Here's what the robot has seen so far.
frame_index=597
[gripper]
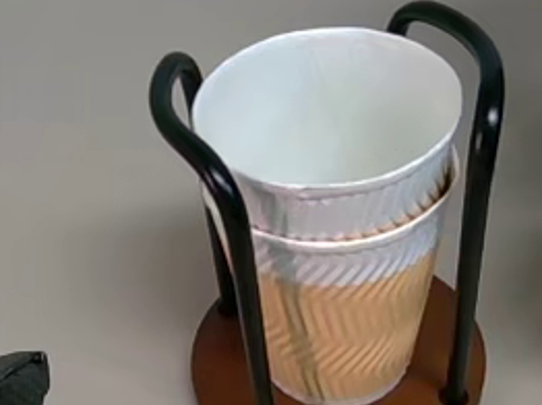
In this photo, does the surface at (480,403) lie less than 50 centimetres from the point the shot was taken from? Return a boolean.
True
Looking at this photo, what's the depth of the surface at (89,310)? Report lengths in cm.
32.2
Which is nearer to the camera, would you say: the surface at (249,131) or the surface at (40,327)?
surface at (249,131)
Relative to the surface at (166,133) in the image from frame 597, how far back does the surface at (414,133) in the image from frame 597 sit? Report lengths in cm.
4.0
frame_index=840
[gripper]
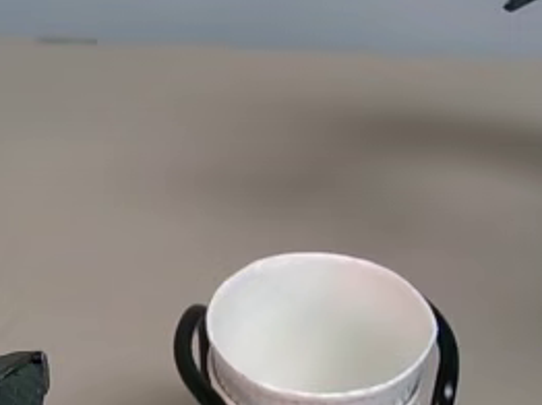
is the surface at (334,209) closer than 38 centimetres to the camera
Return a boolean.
False
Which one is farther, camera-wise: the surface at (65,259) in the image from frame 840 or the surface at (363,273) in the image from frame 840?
surface at (65,259) in the image from frame 840
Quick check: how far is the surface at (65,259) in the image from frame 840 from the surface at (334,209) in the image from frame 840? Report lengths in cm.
17.5
